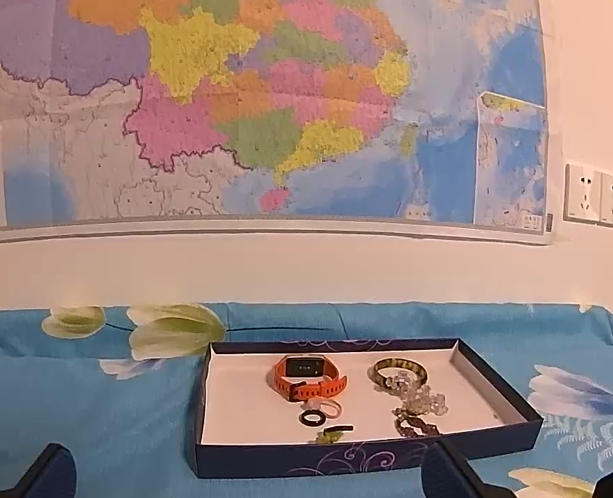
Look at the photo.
The range from the camera to the spot at pixel (52, 280) is four hundred ninety-six millimetres.
The estimated depth of the spot at pixel (386, 201) from the camera is five hundred fifty-one millimetres.
Relative to the camera, the spot at pixel (37, 361) sits at a depth of four hundred twenty-five millimetres.
The distance from the camera to the spot at pixel (278, 72) is four hundred ninety-seven millimetres.
